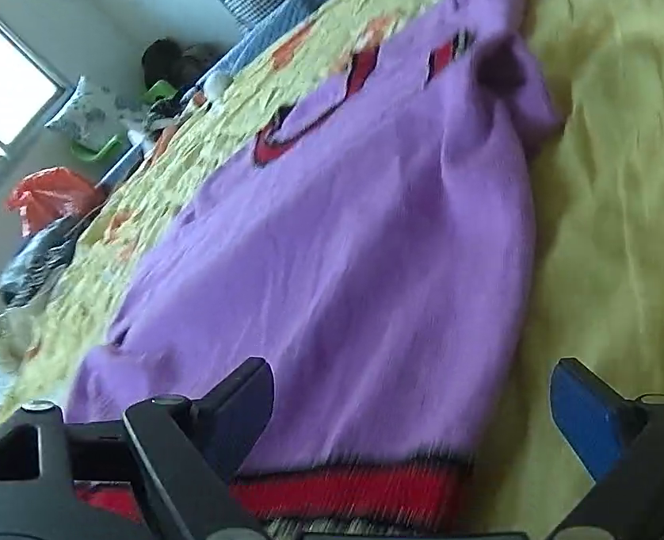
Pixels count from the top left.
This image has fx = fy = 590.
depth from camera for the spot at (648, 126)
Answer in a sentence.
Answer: Relative to the camera, the spot at (648, 126) sits at a depth of 19.0 cm.
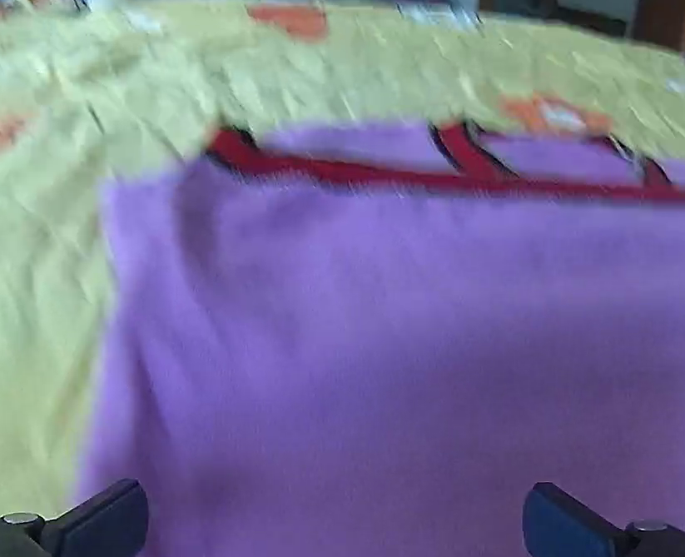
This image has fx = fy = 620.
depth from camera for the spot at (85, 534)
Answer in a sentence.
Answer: Relative to the camera, the spot at (85, 534) sits at a depth of 10.1 cm.
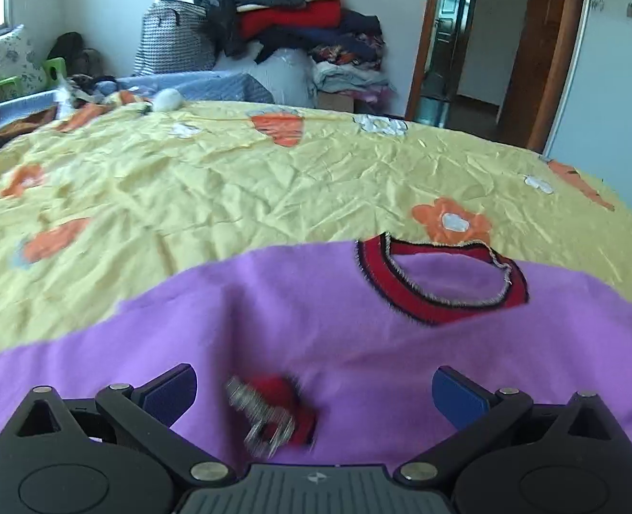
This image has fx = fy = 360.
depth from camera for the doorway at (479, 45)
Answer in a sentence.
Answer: Relative to the camera, the doorway at (479, 45) sits at a depth of 313.8 cm.
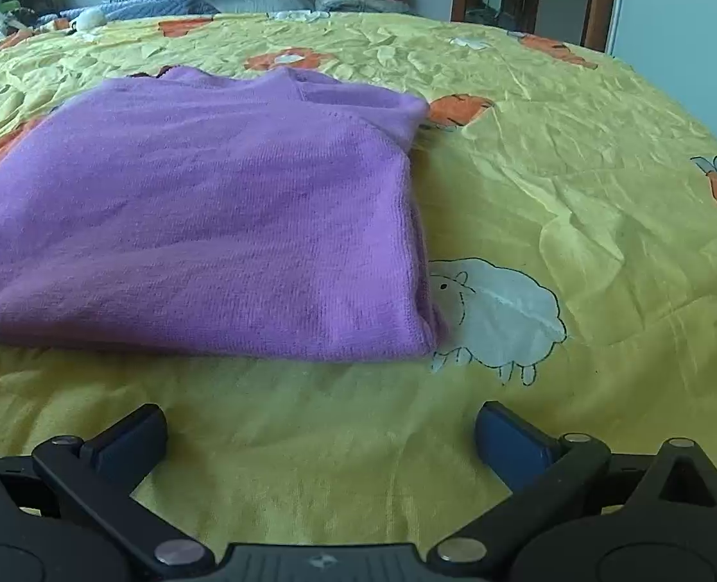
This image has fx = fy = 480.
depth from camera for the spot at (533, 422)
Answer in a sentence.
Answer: Relative to the camera, the spot at (533, 422) sits at a depth of 14.8 cm.
